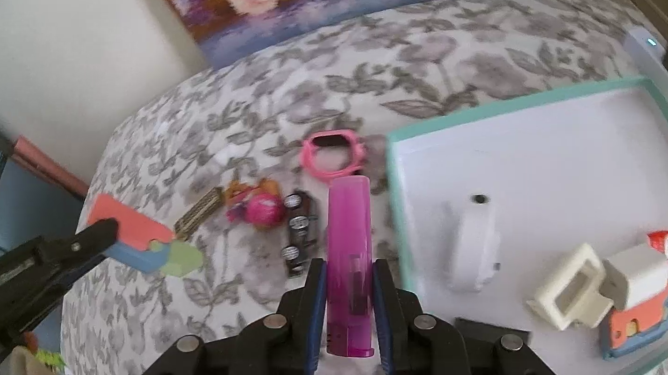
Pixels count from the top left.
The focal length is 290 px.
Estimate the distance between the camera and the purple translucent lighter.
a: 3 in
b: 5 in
b
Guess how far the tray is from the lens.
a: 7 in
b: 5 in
a
